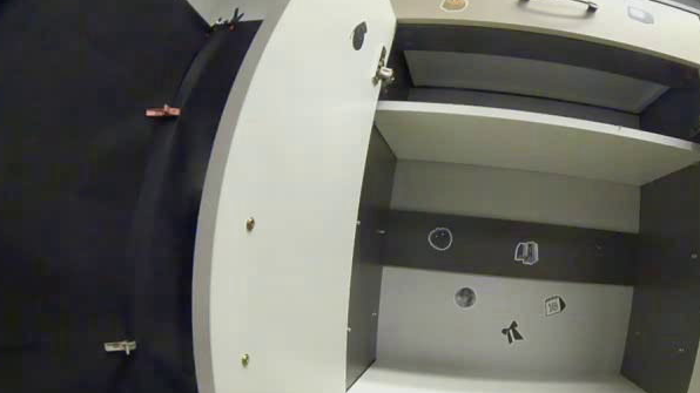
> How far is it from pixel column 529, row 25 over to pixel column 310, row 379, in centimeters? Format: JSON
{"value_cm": 57.9}
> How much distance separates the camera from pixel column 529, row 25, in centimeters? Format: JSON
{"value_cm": 45.3}
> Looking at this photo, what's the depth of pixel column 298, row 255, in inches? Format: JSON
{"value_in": 12.4}
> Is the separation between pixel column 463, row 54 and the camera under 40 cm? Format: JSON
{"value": false}
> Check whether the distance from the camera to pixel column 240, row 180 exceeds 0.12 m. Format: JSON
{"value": true}
